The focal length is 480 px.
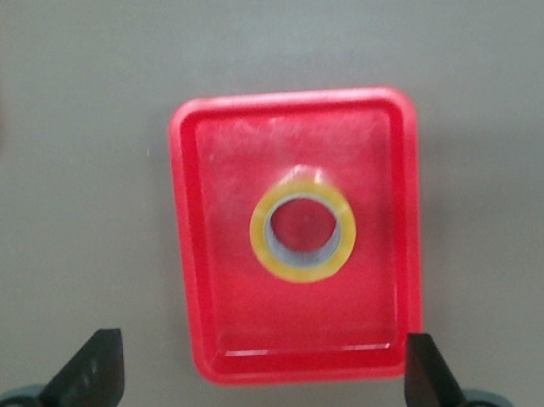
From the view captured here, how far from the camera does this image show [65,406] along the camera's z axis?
12.1cm

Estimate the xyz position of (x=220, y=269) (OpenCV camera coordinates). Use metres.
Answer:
(-0.060, 0.078, 0.581)

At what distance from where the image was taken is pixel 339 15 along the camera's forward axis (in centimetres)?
50.5

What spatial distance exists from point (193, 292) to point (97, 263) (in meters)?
0.13

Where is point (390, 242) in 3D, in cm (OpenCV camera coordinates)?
(13.9, 4.5, 55.9)

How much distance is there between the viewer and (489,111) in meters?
0.52

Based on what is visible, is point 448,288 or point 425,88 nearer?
point 425,88

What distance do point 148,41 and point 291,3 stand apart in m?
0.16

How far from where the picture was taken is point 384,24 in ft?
1.65

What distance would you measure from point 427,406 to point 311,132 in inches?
17.02

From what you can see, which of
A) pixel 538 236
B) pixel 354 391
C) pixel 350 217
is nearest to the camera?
pixel 350 217

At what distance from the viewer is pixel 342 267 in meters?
0.57

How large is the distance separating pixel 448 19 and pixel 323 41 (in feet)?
0.45

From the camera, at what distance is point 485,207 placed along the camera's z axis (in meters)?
0.54

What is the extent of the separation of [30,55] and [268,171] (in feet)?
0.98

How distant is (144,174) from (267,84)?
17.6cm

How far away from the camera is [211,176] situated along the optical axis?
556 millimetres

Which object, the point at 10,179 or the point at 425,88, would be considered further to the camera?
the point at 10,179

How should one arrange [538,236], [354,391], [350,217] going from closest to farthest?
[350,217]
[538,236]
[354,391]

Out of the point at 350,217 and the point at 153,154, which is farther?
the point at 153,154

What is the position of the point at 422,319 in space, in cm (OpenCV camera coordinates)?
(18.1, 13.9, 57.7)

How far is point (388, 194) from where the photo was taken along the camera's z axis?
54.6 cm

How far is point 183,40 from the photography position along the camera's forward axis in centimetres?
52.5
